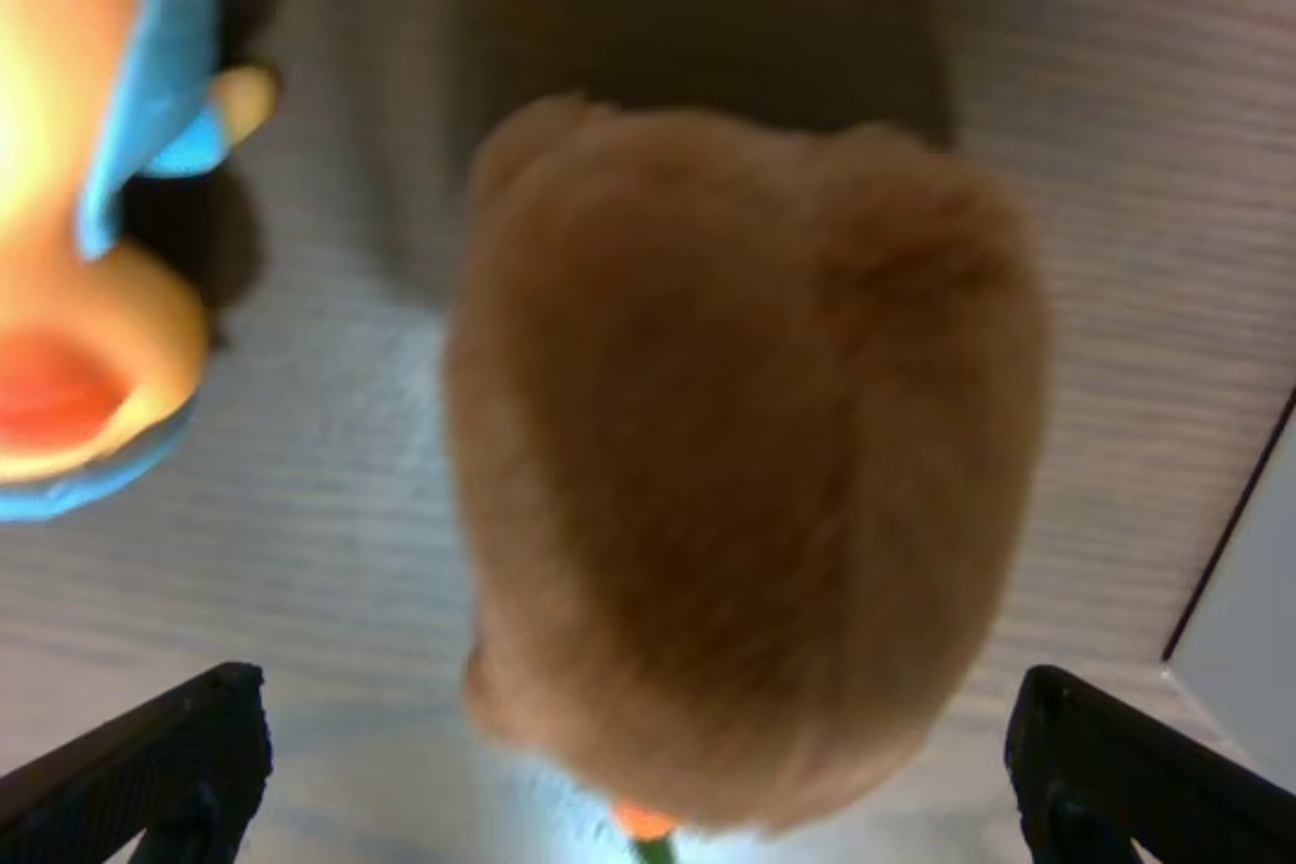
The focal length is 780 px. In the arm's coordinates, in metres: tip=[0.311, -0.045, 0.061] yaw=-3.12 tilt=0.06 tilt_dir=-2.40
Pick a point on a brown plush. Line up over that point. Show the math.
Brown plush: at (747, 351)
Spot straight below the gripper: (620, 709)
Offset right in the image ~ 0.011 m
Offset up in the image ~ 0.048 m
Image right, in the arm's axes = (cos(yaw), sin(yaw)) = (cos(-3.12), sin(-3.12)) = (-1.000, -0.022)
Image up, in the arm's axes = (-sin(yaw), cos(yaw)) = (0.022, -1.000)
Move = offset right * image right + offset up * image up = 0.011 * (-1.000, -0.022) + 0.048 * (0.022, -1.000) = (-0.010, -0.048) m
Target = tip + move = (0.311, -0.045) + (-0.010, -0.048) = (0.301, -0.093) m
Length of the move = sqrt((-0.010)**2 + (-0.048)**2) = 0.049 m
Lined up before the move (within 0.02 m)? 0.049 >= 0.02, so no
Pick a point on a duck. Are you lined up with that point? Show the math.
Duck: at (32, 339)
Spot straight below the gripper: (620, 709)
Offset right in the image ~ -0.078 m
Offset up in the image ~ 0.039 m
Image right, in the arm's axes = (cos(yaw), sin(yaw)) = (cos(-3.12), sin(-3.12)) = (-1.000, -0.022)
Image up, in the arm's axes = (-sin(yaw), cos(yaw)) = (0.022, -1.000)
Move = offset right * image right + offset up * image up = -0.078 * (-1.000, -0.022) + 0.039 * (0.022, -1.000) = (0.079, -0.037) m
Target = tip + move = (0.311, -0.045) + (0.079, -0.037) = (0.390, -0.082) m
Length of the move = sqrt(0.079**2 + (-0.037)**2) = 0.087 m
Lined up (within 0.02 m)? 0.087 >= 0.02, so no
